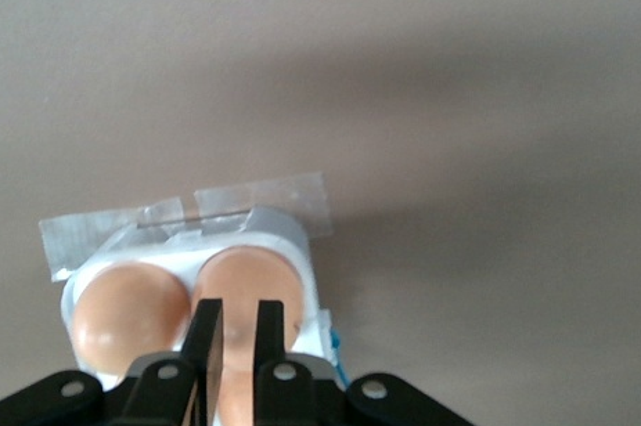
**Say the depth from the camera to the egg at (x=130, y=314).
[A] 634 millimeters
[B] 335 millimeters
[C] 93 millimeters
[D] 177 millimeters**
[D]

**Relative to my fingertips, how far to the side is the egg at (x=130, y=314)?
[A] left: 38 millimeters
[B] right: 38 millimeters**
[A]

